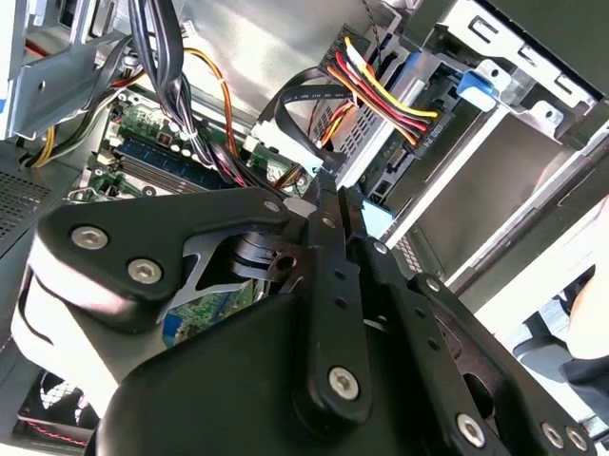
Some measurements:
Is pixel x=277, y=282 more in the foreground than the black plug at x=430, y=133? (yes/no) Yes.
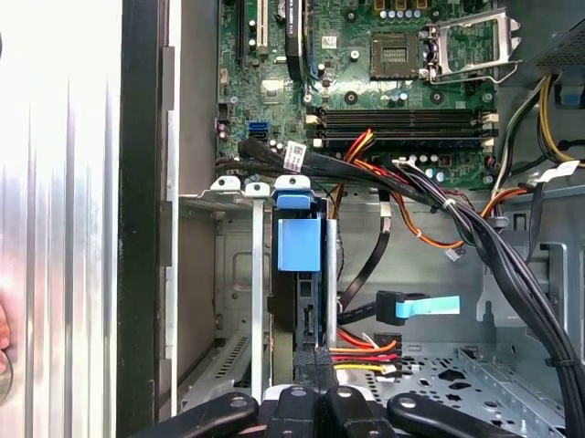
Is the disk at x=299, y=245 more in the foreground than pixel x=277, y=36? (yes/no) Yes.
